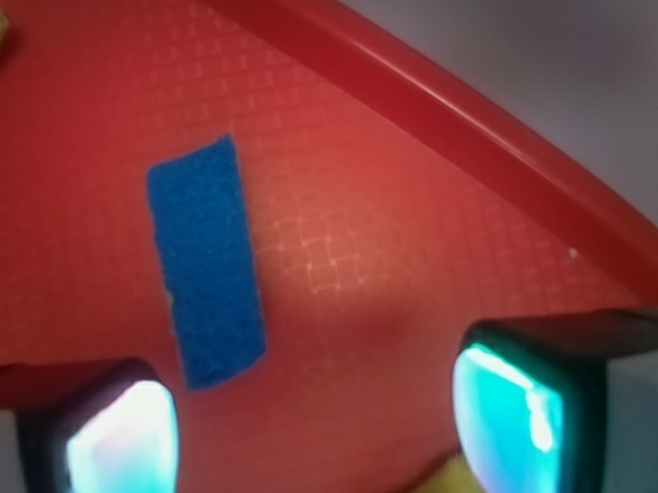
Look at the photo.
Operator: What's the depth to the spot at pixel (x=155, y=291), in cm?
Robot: The camera is 12.4 centimeters from the spot at pixel (x=155, y=291).
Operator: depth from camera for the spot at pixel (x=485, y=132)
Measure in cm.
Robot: It's 12.8 centimeters away.
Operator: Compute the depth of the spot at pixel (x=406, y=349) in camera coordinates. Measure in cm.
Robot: It's about 13.1 centimeters away.
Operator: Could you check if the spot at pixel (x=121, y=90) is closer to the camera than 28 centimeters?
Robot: Yes.
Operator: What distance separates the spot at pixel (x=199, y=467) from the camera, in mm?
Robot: Estimated at 121 millimeters.
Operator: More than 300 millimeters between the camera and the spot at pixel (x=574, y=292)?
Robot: No.
